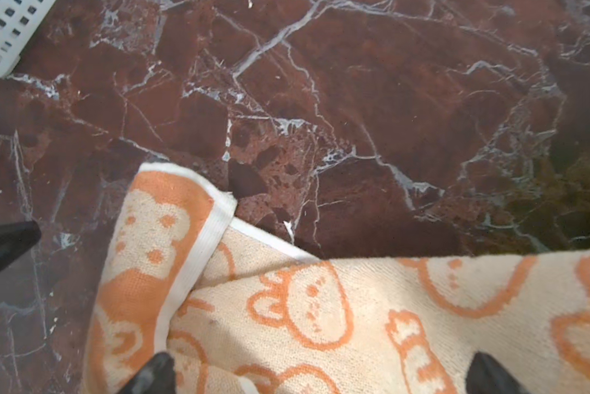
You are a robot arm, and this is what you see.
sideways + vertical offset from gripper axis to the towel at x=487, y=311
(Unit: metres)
0.06 m to the right and 0.02 m down

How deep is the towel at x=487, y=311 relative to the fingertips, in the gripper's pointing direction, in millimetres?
about 36 mm

